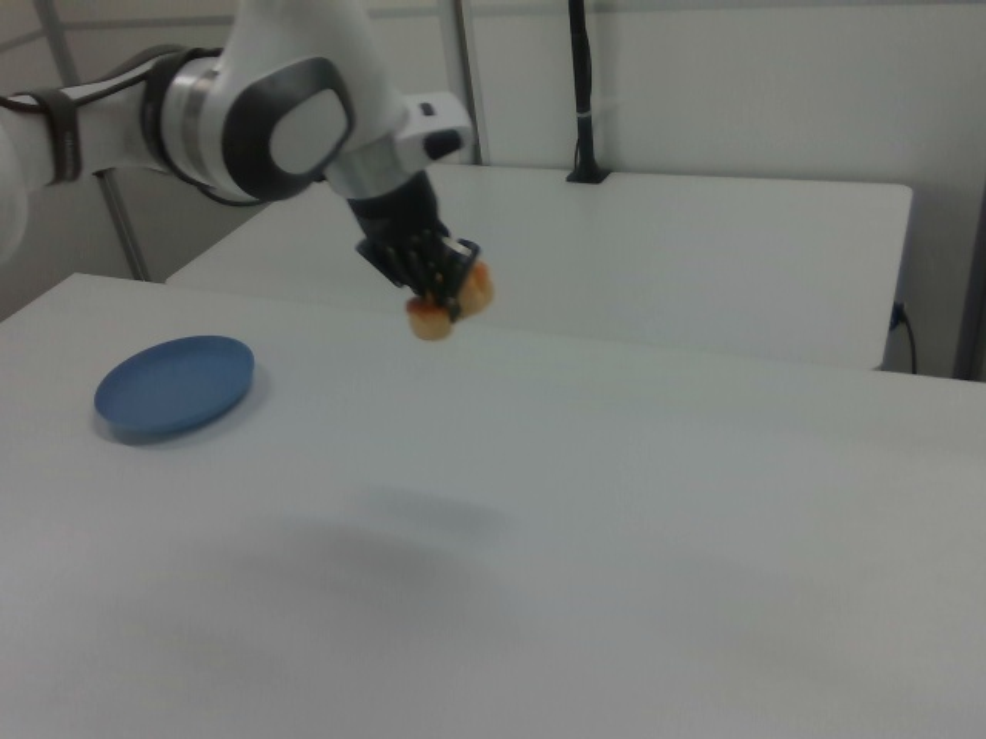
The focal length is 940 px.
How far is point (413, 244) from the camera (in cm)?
84.6
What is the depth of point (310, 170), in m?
0.68
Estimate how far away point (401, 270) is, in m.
0.88
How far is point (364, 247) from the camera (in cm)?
88.9
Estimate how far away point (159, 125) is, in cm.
68.9
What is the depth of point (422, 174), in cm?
80.1
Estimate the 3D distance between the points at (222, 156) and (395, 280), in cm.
27.8
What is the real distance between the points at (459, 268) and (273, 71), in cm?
25.1
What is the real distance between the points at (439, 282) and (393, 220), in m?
0.10
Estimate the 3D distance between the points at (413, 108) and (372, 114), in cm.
5.9
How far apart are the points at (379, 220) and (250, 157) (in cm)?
16.6
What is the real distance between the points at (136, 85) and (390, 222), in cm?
22.3
